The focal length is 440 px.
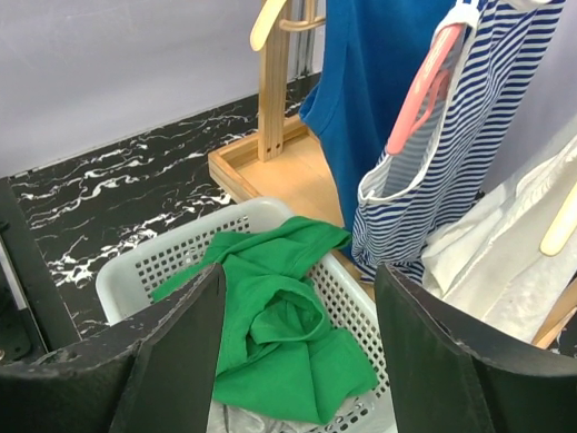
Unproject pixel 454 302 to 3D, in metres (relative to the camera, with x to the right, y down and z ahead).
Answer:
(0.134, 0.069, 0.347)

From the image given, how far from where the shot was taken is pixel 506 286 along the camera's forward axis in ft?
1.022

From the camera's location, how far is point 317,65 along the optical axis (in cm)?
105.8

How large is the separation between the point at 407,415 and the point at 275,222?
513mm

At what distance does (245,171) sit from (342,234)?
287mm

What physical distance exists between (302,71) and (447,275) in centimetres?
69.3

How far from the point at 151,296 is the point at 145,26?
50.9 centimetres

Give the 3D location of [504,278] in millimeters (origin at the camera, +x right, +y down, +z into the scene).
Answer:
(154, 45, 305)

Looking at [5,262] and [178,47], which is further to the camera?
[178,47]

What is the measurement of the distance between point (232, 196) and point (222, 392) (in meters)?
0.363

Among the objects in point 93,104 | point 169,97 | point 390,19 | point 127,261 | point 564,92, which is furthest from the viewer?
point 169,97

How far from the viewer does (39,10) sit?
0.681 m

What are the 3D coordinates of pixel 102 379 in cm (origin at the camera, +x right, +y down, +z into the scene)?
(-2.6, 2.3, 6.1)

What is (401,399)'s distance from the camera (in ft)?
0.361

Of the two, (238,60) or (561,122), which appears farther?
(238,60)

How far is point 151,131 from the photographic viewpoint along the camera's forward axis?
0.866m

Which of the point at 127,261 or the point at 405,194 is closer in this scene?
the point at 405,194

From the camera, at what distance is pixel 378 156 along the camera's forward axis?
547 millimetres

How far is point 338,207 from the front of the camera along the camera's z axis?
2.460ft

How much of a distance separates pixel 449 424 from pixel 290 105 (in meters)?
0.924

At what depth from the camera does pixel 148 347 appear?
8.0 cm

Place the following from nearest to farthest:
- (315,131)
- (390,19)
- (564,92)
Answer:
(390,19), (315,131), (564,92)

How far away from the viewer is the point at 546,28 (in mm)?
372
